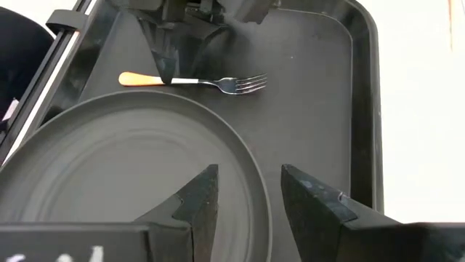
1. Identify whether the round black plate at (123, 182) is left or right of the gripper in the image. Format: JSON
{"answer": "left"}
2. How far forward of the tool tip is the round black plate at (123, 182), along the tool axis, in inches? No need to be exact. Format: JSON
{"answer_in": 4}
